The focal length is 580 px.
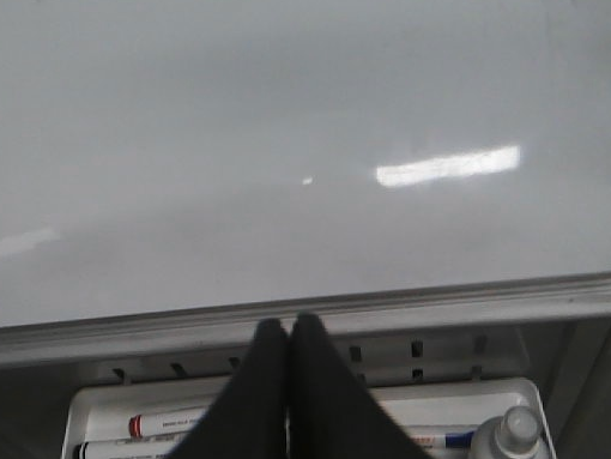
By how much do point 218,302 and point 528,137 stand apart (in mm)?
153

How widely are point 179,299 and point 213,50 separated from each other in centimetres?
11.3

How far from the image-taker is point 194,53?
25.2cm

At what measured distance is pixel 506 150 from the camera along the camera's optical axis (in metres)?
0.247

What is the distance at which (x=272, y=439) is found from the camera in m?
0.074

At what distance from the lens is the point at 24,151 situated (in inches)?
10.39

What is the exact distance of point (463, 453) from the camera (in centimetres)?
38.6

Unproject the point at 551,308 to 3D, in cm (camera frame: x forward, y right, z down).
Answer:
(25.1, 10.3, 3.3)

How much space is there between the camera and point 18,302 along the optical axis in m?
0.278

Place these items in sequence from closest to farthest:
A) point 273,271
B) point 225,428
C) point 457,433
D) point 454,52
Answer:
point 225,428
point 454,52
point 273,271
point 457,433

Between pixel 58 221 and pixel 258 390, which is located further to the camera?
pixel 58 221

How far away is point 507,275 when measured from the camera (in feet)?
0.835

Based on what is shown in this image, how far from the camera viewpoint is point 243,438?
7.4 cm

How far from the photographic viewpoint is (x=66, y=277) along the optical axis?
0.274m

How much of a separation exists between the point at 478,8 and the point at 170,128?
14.0 centimetres

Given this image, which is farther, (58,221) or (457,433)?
(457,433)

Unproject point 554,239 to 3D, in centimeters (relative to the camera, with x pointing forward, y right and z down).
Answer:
(25.0, 10.4, 0.4)

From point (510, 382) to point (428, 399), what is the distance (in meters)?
0.059

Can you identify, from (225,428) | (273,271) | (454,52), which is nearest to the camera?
(225,428)

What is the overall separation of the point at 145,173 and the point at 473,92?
147mm

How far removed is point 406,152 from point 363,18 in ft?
0.194

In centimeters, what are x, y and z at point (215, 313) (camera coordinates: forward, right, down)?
(27.1, -4.2, 3.8)

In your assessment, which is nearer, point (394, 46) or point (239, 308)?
point (394, 46)
